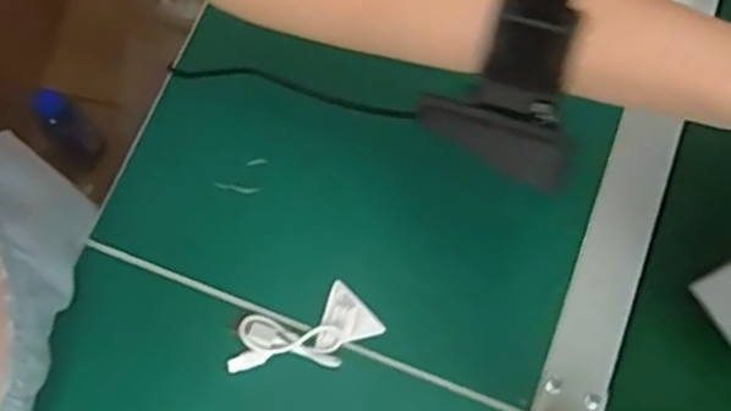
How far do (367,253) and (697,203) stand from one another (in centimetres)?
23.9

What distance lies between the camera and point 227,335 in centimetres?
47.0

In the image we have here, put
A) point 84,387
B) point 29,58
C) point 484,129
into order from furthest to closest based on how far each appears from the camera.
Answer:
point 29,58, point 84,387, point 484,129

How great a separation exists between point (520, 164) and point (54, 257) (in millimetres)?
263

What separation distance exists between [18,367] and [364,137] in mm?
241

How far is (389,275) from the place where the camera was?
1.616ft

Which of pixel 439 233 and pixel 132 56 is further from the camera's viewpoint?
pixel 132 56

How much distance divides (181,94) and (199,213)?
0.079 metres

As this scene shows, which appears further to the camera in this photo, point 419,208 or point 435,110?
point 419,208

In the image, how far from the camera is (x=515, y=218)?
48.8cm

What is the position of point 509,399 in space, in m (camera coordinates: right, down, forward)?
(0.089, 0.120, 0.479)

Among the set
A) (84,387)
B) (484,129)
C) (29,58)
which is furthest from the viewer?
(29,58)

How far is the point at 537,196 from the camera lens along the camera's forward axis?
0.484m

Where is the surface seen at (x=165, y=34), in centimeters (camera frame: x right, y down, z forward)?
(-33.4, -28.5, 128.8)

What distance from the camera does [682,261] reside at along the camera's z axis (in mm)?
540

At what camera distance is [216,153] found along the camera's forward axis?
19.92 inches

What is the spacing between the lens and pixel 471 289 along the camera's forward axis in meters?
0.490

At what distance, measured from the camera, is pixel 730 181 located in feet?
1.769

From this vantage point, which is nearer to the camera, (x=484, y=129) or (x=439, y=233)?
(x=484, y=129)

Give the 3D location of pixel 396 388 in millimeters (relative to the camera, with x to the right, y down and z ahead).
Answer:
(19, 113, 476)

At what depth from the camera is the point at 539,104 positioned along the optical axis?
0.333 m

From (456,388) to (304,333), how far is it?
0.100m

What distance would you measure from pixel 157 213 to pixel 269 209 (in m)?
0.072
